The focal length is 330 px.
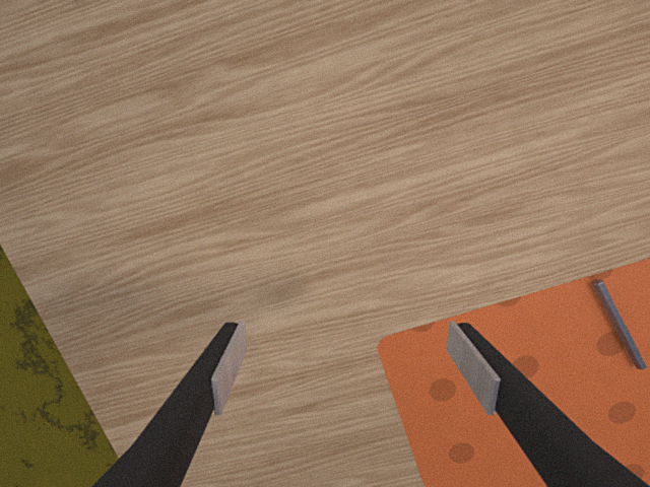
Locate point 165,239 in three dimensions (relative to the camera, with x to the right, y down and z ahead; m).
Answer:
(-0.102, -0.002, 0.208)

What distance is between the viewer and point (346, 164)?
0.194 m

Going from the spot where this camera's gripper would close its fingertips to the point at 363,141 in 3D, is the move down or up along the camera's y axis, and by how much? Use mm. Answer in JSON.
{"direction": "up", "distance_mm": 96}

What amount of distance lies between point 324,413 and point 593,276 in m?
0.201

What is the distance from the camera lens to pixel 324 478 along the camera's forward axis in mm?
252

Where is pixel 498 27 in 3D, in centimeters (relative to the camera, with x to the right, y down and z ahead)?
(9.3, -11.5, 17.5)

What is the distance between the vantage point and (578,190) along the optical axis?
0.639 ft

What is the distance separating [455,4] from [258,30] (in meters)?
0.106

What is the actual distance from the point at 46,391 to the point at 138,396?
112.4 centimetres

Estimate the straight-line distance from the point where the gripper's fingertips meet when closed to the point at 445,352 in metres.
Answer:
0.125

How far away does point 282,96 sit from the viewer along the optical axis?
0.608 ft

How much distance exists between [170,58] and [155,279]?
13.3 cm

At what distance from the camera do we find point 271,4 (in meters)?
0.174

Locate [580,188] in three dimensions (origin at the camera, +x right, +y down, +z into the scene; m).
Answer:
(0.152, -0.033, 0.194)

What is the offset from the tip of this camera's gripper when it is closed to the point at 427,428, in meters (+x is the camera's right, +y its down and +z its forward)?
(0.066, 0.099, 0.109)

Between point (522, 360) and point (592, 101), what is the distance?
6.49 inches

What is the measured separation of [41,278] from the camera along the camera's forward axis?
0.216m

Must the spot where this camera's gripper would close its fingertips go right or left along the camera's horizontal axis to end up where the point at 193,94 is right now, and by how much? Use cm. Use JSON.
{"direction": "left", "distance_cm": 8.4}

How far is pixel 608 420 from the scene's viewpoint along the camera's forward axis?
23.3 centimetres

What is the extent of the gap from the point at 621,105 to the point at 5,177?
36.3 cm

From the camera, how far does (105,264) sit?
21.2 centimetres

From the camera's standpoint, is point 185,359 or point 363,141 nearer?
point 363,141

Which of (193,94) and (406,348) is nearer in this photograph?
(193,94)

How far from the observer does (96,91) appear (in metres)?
0.187
